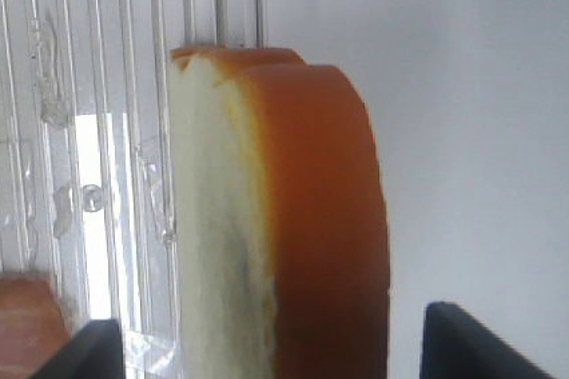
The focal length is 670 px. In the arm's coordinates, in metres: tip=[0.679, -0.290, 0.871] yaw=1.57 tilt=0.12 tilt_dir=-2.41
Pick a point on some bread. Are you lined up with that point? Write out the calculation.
Bread: at (279, 206)
Going straight down, the gripper lands at: (261, 358)
Gap right in the image: about 0.002 m
Gap up in the image: about 0.029 m
Image right, in the arm's axes = (cos(yaw), sin(yaw)) = (cos(1.57), sin(1.57)) = (0.001, 1.000)
Image up, in the arm's axes = (-sin(yaw), cos(yaw)) = (-1.000, 0.001)
Move = gap right * image right + gap up * image up = 0.002 * (0.001, 1.000) + 0.029 * (-1.000, 0.001) = (-0.029, 0.002) m
Goal = tip + move = (0.679, -0.290) + (-0.029, 0.002) = (0.650, -0.288) m
Distance to move = sqrt((-0.029)^2 + 0.002^2) = 0.029 m
Lined up (within 0.02 m)? 0.029 >= 0.02, so no
